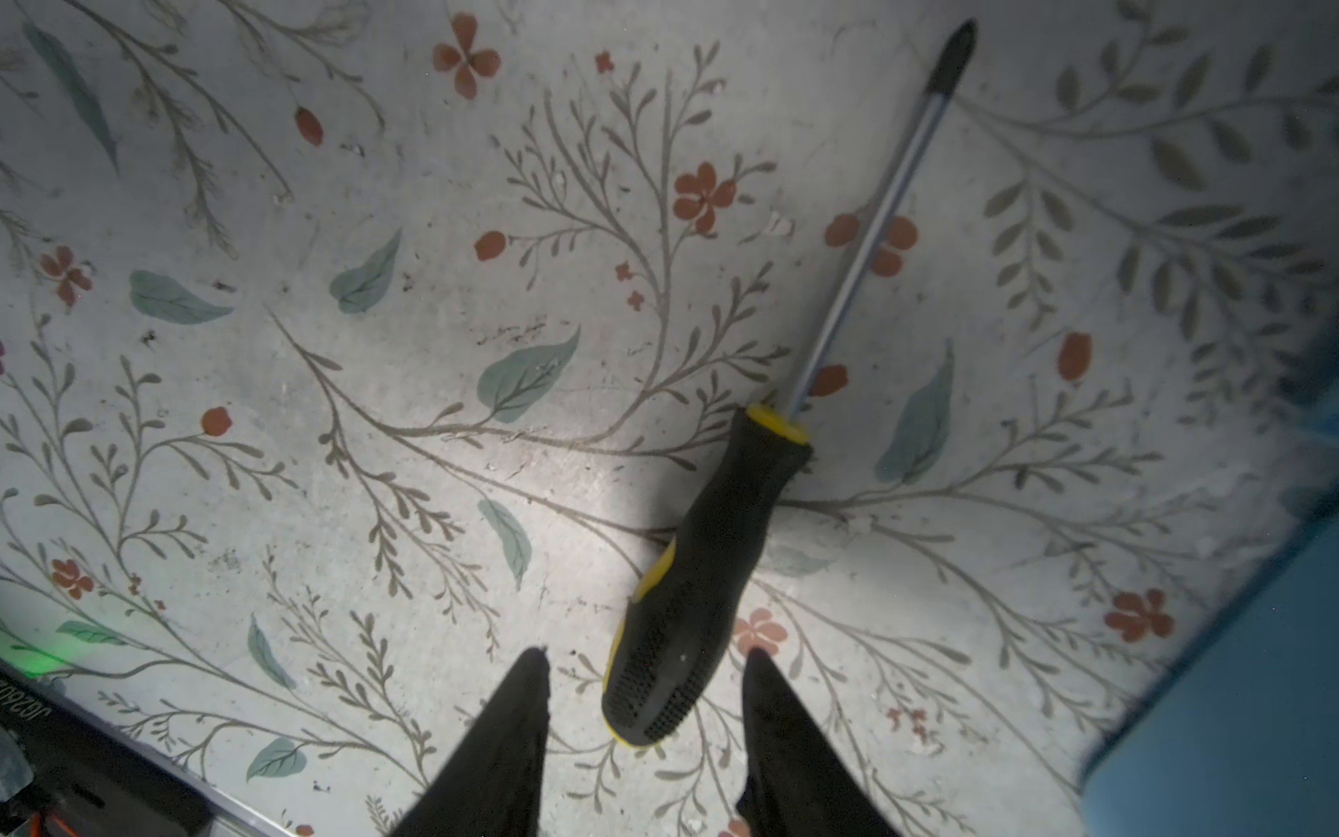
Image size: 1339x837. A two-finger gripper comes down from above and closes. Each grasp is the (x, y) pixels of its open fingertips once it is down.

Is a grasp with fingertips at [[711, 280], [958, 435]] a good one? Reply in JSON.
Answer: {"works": false, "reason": "misses"}

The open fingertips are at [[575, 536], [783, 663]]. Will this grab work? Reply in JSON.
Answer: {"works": true}

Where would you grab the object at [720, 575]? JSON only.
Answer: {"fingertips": [[620, 516], [785, 607]]}

